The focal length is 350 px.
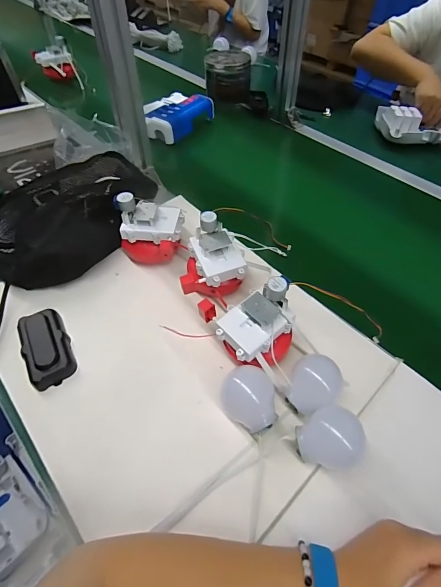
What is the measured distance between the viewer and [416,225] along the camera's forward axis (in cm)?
82.5

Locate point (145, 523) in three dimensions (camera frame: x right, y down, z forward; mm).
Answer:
(-69, 219, 367)

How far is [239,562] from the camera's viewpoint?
0.344m

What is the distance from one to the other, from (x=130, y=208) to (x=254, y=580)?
452 mm

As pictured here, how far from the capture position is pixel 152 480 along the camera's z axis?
39.5 centimetres

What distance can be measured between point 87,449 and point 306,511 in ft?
0.790

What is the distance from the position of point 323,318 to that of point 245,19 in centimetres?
154.1

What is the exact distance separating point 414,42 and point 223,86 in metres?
0.545

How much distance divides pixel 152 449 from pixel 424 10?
1.164 metres

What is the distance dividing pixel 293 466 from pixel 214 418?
10.1 centimetres

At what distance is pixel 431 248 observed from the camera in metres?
0.810

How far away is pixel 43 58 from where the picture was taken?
1002mm

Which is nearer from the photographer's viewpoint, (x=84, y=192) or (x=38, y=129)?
(x=84, y=192)

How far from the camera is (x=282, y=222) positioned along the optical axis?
3.433ft

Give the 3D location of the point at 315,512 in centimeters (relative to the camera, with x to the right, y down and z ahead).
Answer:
(9.6, 21.4, 35.8)

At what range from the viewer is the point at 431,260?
82.0 cm

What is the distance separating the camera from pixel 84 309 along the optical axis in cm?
52.5

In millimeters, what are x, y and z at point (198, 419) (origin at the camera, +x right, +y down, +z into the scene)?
(-23, 145, 428)

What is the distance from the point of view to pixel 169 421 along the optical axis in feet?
1.421

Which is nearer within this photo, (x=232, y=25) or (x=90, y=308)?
(x=90, y=308)

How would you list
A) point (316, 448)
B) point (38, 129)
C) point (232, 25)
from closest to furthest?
point (316, 448) < point (38, 129) < point (232, 25)

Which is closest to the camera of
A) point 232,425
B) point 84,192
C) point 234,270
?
point 232,425

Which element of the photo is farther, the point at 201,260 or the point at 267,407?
the point at 201,260
